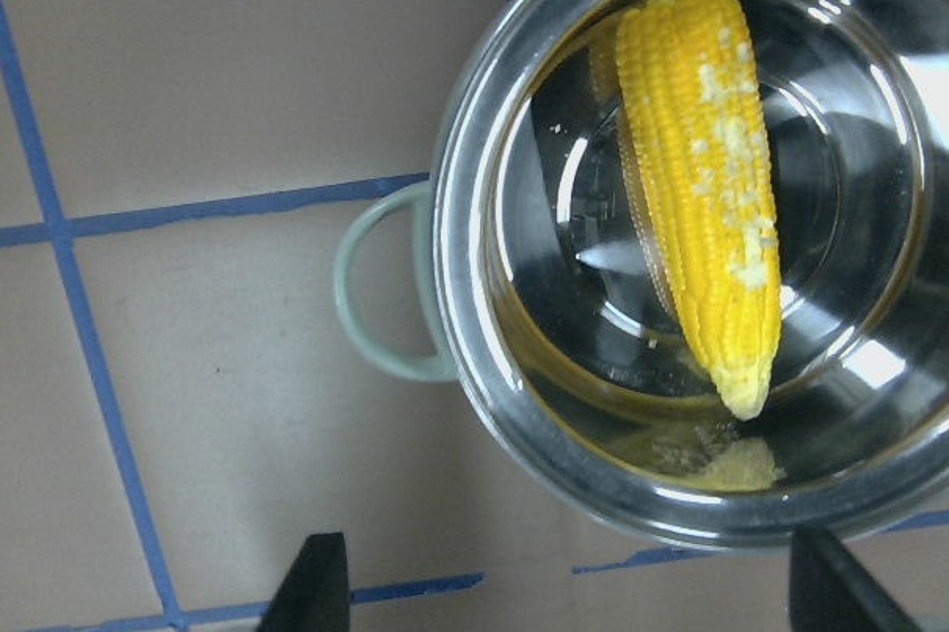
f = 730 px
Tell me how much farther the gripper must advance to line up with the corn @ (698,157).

About 12.0 cm

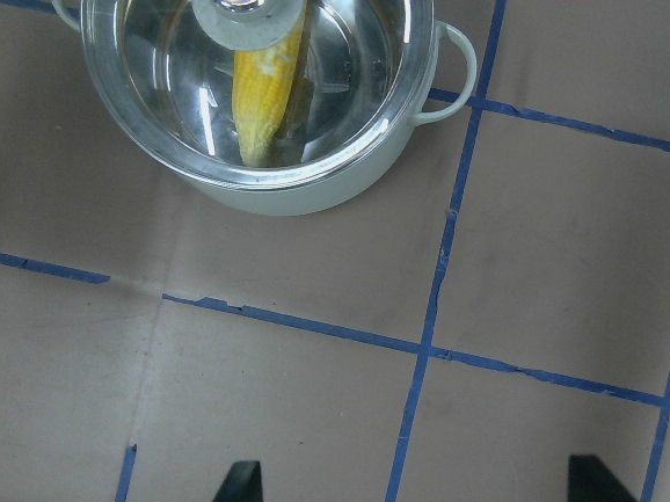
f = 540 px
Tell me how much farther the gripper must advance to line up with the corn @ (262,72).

About 26.8 cm

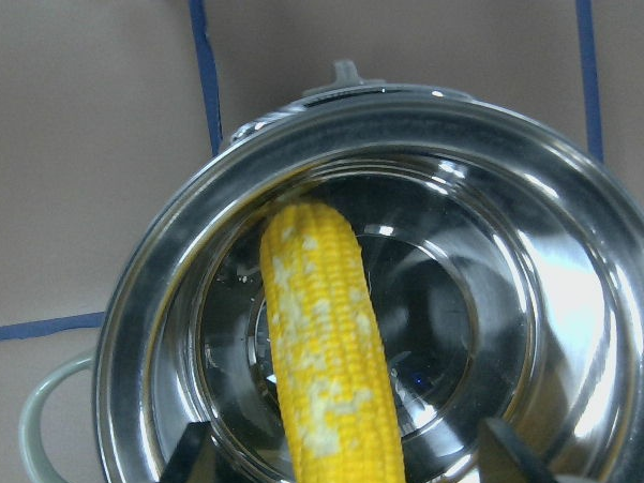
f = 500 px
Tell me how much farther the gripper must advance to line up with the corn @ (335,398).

About 4.9 cm

